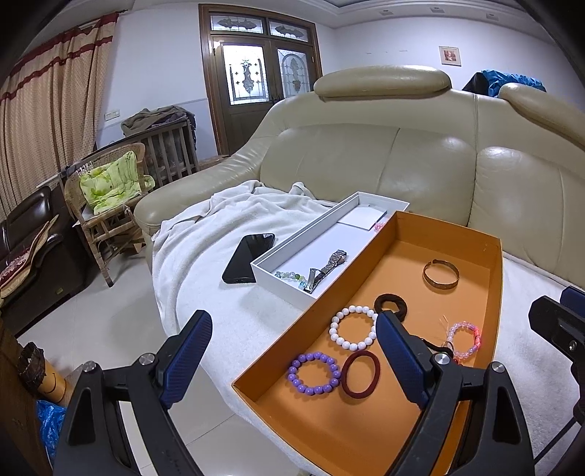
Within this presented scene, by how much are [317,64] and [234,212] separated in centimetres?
391.2

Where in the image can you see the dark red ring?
[360, 374]

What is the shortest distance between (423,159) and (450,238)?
26.1 cm

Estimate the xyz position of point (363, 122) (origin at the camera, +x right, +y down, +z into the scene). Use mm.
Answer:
(233, -421, 624)

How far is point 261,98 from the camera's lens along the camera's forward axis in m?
2.607

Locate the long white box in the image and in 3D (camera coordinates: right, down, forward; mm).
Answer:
(293, 253), at (1, 3, 391)

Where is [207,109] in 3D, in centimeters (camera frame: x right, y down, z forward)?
(-100.4, -167.4, 213.3)

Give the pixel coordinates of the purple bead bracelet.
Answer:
(314, 374)

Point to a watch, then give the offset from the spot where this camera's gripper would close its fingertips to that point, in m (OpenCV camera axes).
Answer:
(327, 266), offset (0.056, -0.012, 0.219)

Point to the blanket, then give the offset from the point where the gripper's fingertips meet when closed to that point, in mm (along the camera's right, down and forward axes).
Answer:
[234,315], offset (-85, 59, 182)

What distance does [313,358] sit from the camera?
0.757 ft

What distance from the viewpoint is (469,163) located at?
0.389 m

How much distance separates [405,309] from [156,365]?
0.265 meters

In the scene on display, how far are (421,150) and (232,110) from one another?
106.20 inches

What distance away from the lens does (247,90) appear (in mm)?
2401

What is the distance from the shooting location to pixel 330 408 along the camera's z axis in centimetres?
18.2

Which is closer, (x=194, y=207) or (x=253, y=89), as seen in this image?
(x=194, y=207)

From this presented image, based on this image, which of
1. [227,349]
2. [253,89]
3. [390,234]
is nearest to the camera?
[227,349]

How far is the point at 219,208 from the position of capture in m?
0.646

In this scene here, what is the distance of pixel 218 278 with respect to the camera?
15.09 inches

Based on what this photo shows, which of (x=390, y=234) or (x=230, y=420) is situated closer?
(x=390, y=234)

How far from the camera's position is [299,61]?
8.864ft
